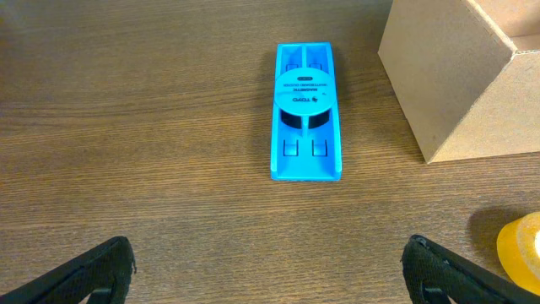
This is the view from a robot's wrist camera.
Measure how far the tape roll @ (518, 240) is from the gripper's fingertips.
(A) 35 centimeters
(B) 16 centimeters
B
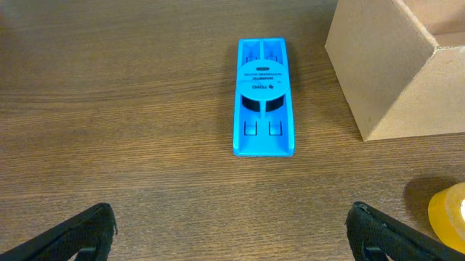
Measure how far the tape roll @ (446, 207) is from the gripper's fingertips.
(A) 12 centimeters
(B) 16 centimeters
B
